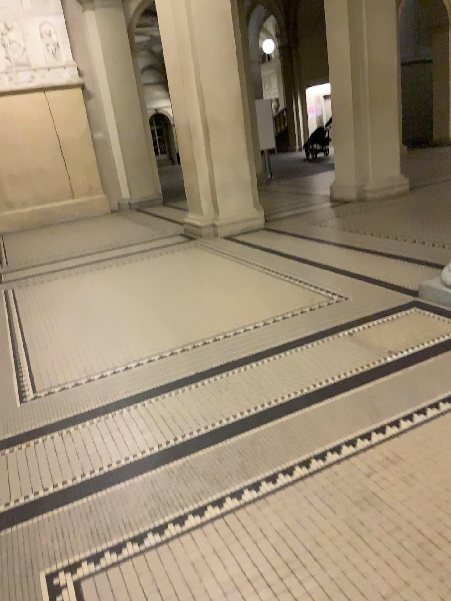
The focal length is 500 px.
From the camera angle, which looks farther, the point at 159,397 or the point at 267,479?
the point at 159,397

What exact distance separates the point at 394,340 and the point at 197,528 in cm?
177

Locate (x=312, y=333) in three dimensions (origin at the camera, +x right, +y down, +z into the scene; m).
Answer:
(0.59, 0.26, 3.33)

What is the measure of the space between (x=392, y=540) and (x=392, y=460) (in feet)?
1.38

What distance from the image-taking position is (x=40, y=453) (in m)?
2.43

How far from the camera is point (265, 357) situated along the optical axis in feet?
10.2

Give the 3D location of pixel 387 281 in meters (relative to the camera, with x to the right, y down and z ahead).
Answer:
(1.35, -0.10, 4.13)

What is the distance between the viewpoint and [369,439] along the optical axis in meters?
2.17

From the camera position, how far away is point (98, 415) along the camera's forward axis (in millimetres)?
2691

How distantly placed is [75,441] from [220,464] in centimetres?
80

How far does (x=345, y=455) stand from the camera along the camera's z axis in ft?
6.86

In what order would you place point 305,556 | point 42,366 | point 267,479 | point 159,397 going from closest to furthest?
point 305,556 → point 267,479 → point 159,397 → point 42,366

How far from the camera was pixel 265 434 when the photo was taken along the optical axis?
2311 millimetres

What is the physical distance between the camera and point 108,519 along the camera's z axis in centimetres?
192

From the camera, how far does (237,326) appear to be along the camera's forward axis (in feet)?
11.9

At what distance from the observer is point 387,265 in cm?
454

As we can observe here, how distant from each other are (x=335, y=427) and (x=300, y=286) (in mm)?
2114

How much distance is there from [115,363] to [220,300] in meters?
1.21

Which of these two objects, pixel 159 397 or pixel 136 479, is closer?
pixel 136 479

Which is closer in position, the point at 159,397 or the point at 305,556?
the point at 305,556

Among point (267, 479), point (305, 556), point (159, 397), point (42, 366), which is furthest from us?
point (42, 366)

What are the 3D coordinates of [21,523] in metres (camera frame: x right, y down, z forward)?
(-0.79, 0.90, 1.95)

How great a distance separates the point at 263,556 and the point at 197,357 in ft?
5.47
